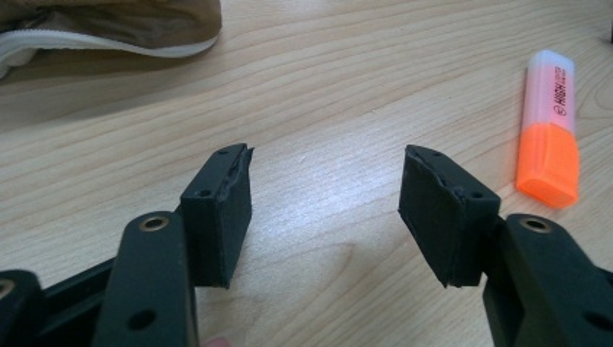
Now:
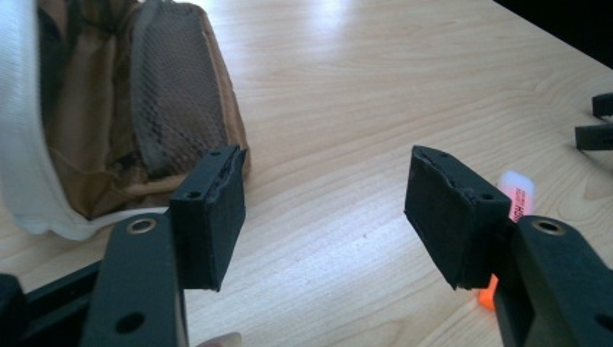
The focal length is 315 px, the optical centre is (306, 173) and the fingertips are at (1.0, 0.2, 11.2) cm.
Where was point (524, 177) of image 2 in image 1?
[562, 56]
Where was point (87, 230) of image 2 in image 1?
out of view
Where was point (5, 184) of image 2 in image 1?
out of view
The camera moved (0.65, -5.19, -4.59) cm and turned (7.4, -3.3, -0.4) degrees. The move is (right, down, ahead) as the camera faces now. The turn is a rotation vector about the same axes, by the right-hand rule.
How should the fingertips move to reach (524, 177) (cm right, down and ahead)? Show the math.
In image 1: (562, 56)
Lens distortion: small
Without the rotation = (562, 56) rotated by (-7.4, 3.3, 0.4) degrees = (583, 98)
Disparity in y = 98 - 177 = -79 px
Pixels from centre = 98 - 173 = -75 px
Depth = (focal length * move down - pixels from centre * move ahead) / disparity = (315 * (-5.19) - (-75) * (-4.59)) / (-79) = (-1634.85 - 344.25) / (-79) = -1979.1 / (-79) = 25.1 cm
Right of the camera ≈ 17.5 cm
Down from the camera ≈ 0.3 cm
From the fingertips = (right, down, depth) - fingertips = (17.5, 0.3, 25.1) - (1.0, 0.2, 11.2) = (16.5, 0.1, 13.9) cm
Would closing now pinch that exact spot? no
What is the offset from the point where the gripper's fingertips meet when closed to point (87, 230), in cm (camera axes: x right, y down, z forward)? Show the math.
In image 1: out of view, so can't triangulate
Depth ≈ 16.6 cm
Right of the camera ≈ -11.7 cm
Down from the camera ≈ 3.0 cm
From the fingertips = (right, down, depth) - fingertips = (-11.7, 3.0, 16.6) - (1.0, 0.2, 11.2) = (-12.7, 2.8, 5.4) cm
Would closing now pinch that exact spot? no
